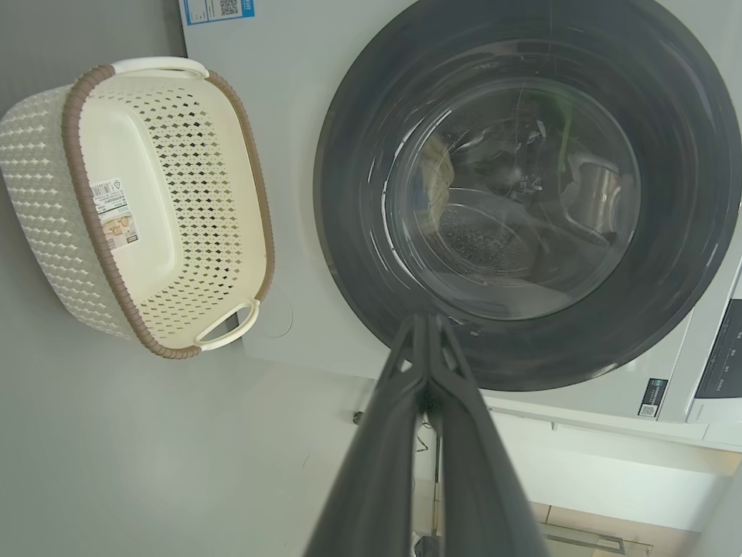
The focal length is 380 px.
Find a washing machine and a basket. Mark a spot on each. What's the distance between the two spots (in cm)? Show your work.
Washing machine: pixel (559, 165), depth ≈ 45.8 cm
Basket: pixel (126, 145), depth ≈ 43.7 cm
Offset across the image ≈ 51.9 cm
Depth offset = 45.8 − 43.7 = 2.1 cm
Straight-line distance = √(offset across the image² + depth offset²) = √(51.9² + 2.1²) = 51.9 cm
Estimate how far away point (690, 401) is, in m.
0.509
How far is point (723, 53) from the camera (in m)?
0.372
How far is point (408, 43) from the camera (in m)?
0.393
